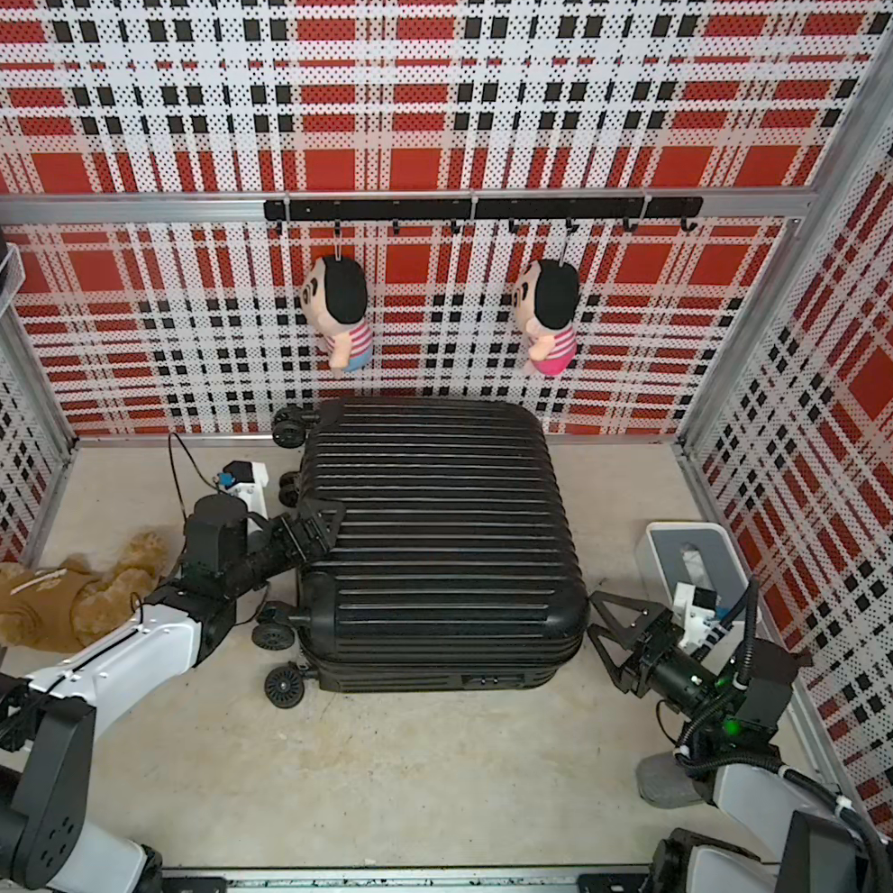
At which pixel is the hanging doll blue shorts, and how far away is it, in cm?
(334, 289), 93.8 cm
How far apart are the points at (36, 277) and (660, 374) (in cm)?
105.6
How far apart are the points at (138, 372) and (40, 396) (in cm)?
17.4
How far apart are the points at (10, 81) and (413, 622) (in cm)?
81.8
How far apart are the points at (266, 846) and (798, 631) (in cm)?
83.0
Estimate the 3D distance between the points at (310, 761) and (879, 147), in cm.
107.2
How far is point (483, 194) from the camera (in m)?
0.910
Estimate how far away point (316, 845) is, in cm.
80.6
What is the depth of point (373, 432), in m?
0.935
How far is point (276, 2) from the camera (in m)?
0.749
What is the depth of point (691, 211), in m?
0.909
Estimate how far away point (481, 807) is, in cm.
83.3
